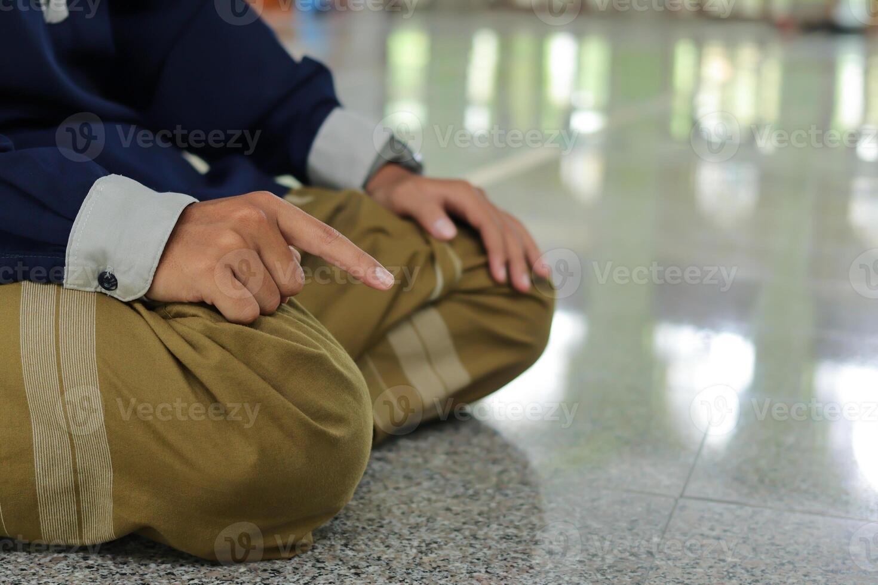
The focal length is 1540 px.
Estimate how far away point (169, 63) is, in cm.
134.7
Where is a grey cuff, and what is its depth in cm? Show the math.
Position in the image: (120, 237)
Edges: (85, 289), (152, 190)
Span in pixels = √((152 - 85)² + (289 - 190)²) = 120 px
Actual span ≈ 8.0 cm
Depth = focal length · actual span / span in pixels = 1540 · 8.0 / 120 = 102.7 cm
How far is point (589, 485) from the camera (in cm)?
123.5
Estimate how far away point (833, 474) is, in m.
1.26
